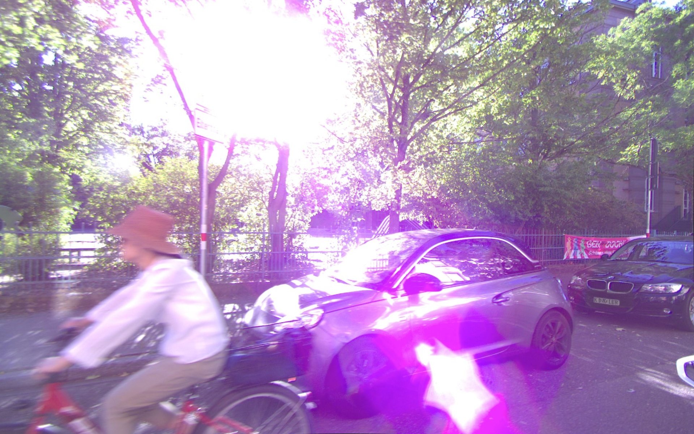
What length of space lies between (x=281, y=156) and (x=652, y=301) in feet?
22.6

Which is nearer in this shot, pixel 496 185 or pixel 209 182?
pixel 209 182

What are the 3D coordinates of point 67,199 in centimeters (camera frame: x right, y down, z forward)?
(-691, -48, 871)

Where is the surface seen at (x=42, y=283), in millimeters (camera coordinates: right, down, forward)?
(-4786, 944, 5536)

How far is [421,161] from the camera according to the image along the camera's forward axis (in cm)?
869

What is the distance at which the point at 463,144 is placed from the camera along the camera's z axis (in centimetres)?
1108

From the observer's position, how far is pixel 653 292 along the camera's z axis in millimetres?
5380

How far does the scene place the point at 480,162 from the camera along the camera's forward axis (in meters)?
10.6

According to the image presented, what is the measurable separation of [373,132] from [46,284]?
21.1 feet

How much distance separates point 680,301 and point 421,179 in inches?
265

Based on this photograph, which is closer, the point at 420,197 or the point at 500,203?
the point at 420,197

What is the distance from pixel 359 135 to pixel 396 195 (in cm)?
179

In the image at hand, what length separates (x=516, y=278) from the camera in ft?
12.0

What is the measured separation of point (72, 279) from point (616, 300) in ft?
30.0

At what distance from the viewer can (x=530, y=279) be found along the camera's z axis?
12.2 feet

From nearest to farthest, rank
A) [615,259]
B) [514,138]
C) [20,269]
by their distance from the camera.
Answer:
[20,269]
[615,259]
[514,138]

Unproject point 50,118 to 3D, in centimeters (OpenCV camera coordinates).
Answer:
(-1094, -354, 1300)

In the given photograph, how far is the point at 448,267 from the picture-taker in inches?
154

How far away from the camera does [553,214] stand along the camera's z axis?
1115 centimetres

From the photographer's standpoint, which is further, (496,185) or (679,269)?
(496,185)

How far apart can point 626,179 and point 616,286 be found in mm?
23336

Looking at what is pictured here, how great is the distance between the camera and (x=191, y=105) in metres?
4.10

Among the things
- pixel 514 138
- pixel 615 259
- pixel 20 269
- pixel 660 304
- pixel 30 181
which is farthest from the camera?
pixel 514 138
